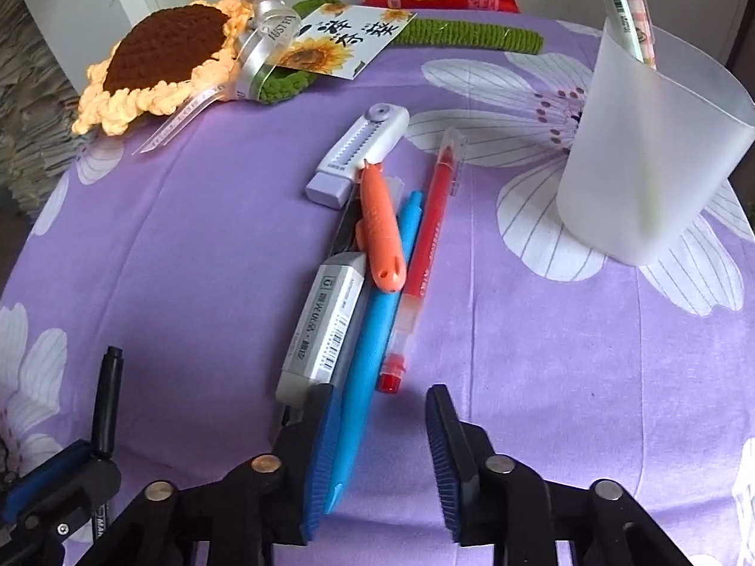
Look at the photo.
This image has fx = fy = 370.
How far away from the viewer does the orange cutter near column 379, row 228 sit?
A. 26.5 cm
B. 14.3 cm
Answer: B.
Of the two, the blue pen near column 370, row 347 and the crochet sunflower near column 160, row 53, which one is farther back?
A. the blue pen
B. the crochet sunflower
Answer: B.
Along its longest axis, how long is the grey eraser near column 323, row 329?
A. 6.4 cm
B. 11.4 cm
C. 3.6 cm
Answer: A.
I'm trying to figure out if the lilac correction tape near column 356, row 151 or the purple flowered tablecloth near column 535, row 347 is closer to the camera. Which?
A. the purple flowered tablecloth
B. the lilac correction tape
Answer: A.
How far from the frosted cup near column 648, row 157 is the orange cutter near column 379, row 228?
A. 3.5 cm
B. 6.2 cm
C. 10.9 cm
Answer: C.
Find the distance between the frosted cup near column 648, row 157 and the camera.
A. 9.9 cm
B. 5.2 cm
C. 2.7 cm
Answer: A.
